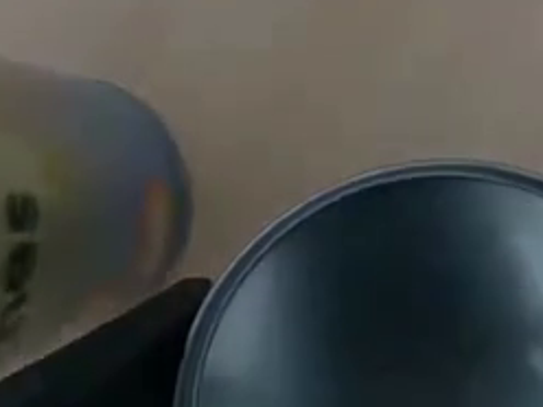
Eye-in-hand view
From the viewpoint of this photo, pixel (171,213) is 17.4 cm away.
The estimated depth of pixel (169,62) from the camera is 18.8 cm.
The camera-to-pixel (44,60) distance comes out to 19.6 cm.
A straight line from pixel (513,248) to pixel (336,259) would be 2.2 cm long.
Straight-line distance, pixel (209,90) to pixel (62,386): 12.2 cm.
